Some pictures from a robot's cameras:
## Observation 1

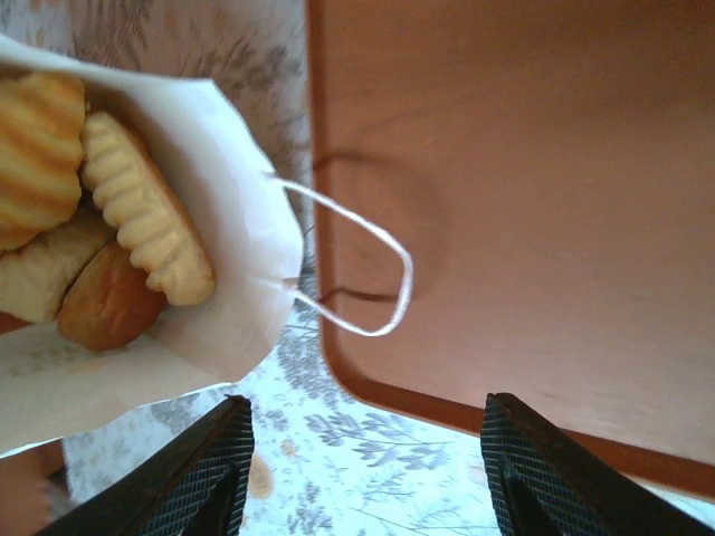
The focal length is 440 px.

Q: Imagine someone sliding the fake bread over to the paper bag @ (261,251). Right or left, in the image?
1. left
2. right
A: 2
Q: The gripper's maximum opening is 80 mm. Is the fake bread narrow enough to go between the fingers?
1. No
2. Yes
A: 2
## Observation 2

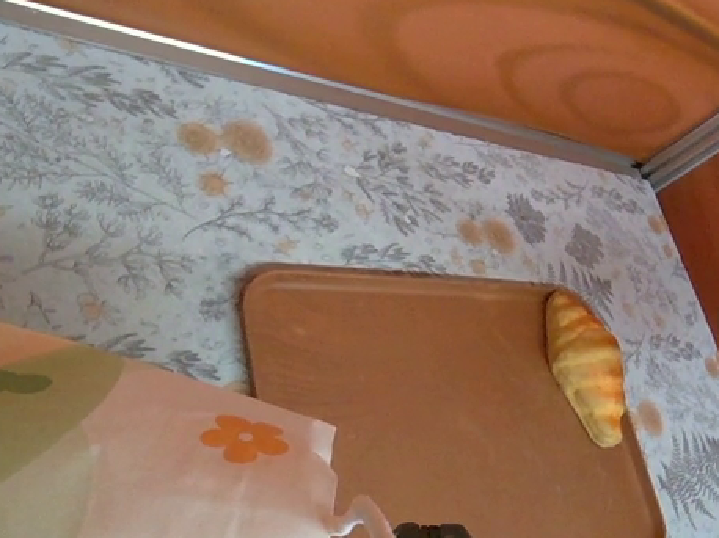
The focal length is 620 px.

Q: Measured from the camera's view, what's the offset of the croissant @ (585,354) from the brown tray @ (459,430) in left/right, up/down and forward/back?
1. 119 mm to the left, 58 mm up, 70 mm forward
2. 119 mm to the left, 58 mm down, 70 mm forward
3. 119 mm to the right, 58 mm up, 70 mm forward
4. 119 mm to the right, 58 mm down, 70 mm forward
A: 3
